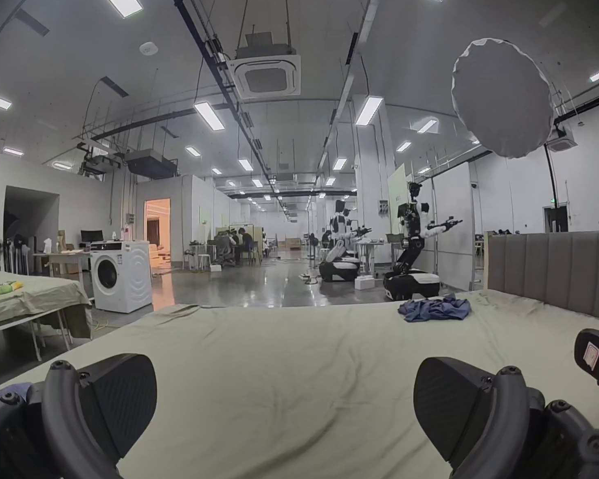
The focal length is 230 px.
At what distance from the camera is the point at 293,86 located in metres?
3.244

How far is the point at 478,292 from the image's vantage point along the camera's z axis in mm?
1131

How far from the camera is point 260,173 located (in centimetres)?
848.8

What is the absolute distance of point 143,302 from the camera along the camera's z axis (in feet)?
7.839

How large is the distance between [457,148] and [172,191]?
11.115 metres

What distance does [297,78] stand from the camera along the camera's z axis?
3033mm

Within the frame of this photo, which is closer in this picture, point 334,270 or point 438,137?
point 334,270

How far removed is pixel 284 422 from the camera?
33.4 centimetres

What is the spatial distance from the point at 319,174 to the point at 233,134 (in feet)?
11.265

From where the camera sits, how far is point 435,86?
201.19 inches

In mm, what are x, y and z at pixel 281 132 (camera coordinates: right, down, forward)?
(-647, -3983, 8034)

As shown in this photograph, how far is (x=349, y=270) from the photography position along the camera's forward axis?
422.5cm

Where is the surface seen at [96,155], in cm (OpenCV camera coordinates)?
(-604.8, -262.7, 486.4)

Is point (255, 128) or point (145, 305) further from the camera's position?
point (255, 128)

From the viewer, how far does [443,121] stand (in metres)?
6.820

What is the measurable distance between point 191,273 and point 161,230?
2.514m

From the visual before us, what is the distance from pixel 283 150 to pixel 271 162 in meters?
0.661

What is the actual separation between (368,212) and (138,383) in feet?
22.032

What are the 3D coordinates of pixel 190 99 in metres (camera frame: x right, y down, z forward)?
(-3.099, -4.096, 5.437)

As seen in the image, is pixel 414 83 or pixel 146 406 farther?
pixel 414 83

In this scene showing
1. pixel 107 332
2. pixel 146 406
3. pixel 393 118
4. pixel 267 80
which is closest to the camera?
pixel 146 406

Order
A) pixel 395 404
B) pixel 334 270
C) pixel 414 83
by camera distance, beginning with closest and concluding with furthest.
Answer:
pixel 395 404 → pixel 334 270 → pixel 414 83

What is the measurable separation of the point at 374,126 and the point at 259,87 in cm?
441.2
